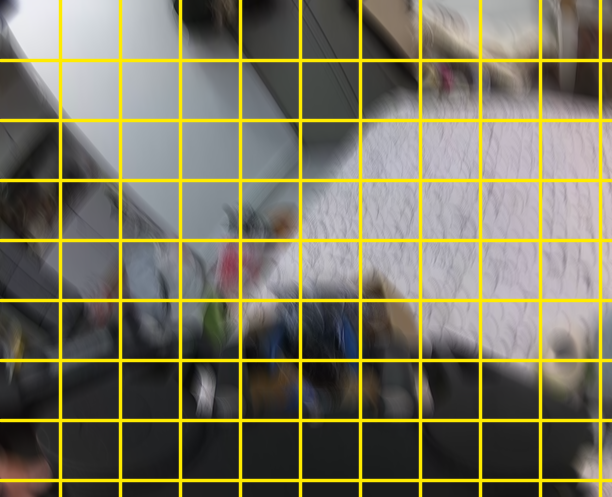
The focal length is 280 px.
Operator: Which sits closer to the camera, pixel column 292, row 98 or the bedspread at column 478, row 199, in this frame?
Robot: the bedspread at column 478, row 199
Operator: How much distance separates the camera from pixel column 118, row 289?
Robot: 189.5 centimetres
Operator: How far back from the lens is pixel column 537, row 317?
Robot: 21.2 centimetres
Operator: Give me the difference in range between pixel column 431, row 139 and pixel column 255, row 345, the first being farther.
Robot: 36.4 centimetres
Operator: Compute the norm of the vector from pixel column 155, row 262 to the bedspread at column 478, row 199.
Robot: 129.8 centimetres
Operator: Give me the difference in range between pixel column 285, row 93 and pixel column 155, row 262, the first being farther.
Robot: 18.2 centimetres
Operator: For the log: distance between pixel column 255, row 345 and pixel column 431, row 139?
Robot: 49.4 centimetres
